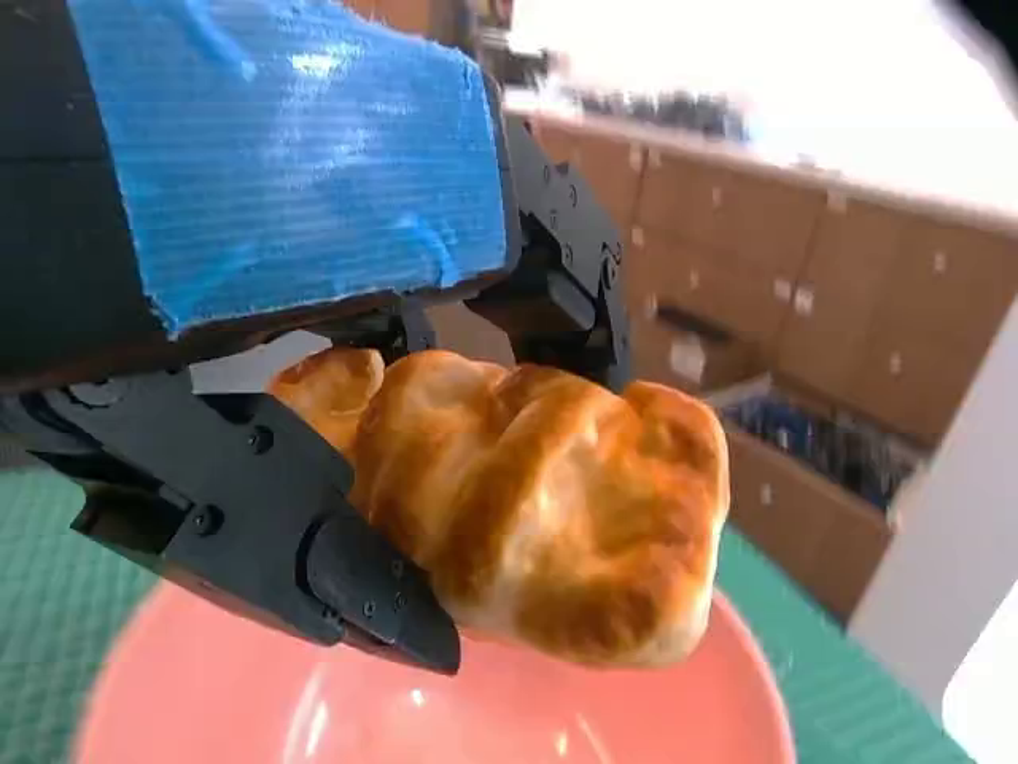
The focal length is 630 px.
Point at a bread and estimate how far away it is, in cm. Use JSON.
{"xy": [541, 511], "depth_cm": 11.1}
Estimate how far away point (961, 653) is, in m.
0.847
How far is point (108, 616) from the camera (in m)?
0.296
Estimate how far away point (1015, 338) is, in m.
0.748
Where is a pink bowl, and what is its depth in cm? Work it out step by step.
Pixel: (205, 702)
Opposite edges: (101, 674), (772, 674)
Size in the image = 772 − 101 = 671 px
True size ≈ 20.5 cm
Depth = focal length × true size / size in the image = 630 × 20.5 / 671 = 19.2 cm
